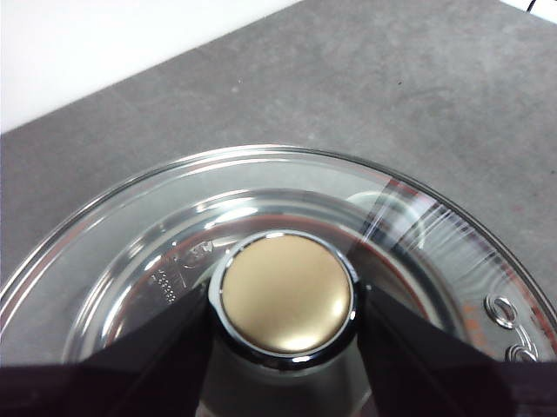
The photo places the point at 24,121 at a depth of 56.7 cm.
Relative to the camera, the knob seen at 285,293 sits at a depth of 11.1 cm.
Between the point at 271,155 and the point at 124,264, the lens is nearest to the point at 124,264.
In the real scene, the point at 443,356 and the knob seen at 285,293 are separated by 4.5 cm, point to point.
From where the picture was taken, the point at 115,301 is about 16.8 cm away.
